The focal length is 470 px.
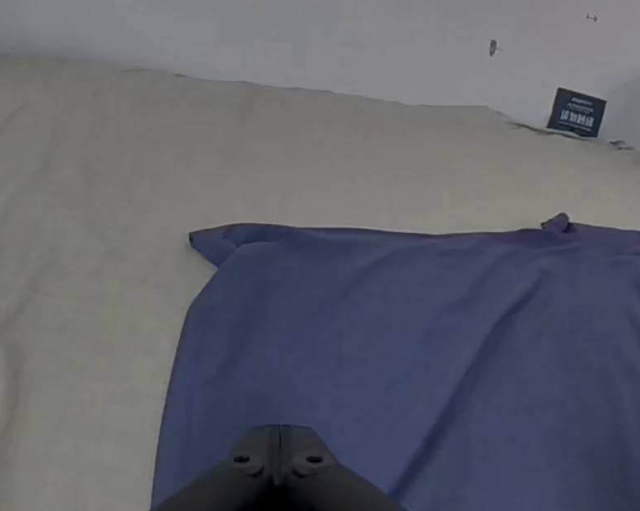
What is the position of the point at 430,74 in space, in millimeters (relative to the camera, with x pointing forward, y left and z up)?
(1125, -291, 464)

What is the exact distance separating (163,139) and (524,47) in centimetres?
96.2

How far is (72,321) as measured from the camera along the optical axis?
342 millimetres

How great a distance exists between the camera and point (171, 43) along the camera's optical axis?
107.2cm

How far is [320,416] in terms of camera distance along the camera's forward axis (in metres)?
0.318

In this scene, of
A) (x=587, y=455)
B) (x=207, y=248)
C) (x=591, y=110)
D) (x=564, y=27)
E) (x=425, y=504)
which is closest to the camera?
(x=425, y=504)

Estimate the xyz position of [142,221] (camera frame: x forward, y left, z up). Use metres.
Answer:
(0.473, 0.189, 0.035)

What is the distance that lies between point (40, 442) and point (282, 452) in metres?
0.241

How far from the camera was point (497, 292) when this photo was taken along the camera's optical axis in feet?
1.518

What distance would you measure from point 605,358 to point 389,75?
92.2 centimetres

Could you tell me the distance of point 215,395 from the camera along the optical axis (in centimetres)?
31.5

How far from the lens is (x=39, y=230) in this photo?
1.397 feet

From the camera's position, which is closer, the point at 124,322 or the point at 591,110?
the point at 124,322

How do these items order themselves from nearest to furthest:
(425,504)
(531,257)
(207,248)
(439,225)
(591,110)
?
(425,504), (207,248), (531,257), (439,225), (591,110)

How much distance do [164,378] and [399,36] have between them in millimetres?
1035

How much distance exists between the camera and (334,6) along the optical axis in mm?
1032

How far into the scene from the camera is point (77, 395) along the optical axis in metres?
0.289

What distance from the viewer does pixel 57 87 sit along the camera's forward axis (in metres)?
0.825

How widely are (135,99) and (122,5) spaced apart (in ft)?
1.386

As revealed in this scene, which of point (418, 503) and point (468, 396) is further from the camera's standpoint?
point (468, 396)

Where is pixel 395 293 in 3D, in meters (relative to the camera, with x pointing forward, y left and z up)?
(0.442, -0.072, -0.036)

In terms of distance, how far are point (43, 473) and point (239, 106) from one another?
2.452 feet
